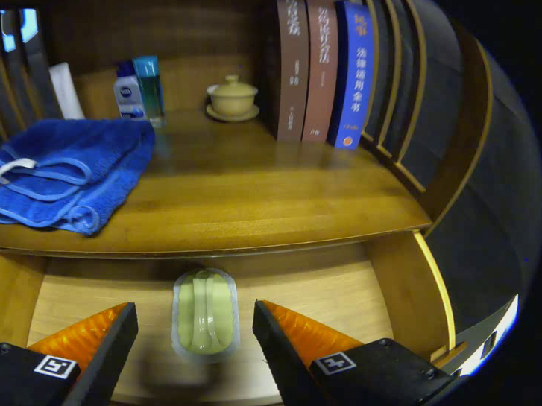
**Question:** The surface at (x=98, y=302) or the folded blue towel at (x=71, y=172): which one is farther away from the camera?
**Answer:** The surface at (x=98, y=302)

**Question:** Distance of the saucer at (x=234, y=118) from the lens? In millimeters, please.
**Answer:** About 362 mm

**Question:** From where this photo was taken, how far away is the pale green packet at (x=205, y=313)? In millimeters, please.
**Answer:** About 213 mm

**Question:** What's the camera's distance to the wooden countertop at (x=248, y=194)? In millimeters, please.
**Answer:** About 242 mm

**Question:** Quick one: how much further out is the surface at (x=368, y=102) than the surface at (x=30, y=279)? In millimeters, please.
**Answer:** About 130 mm

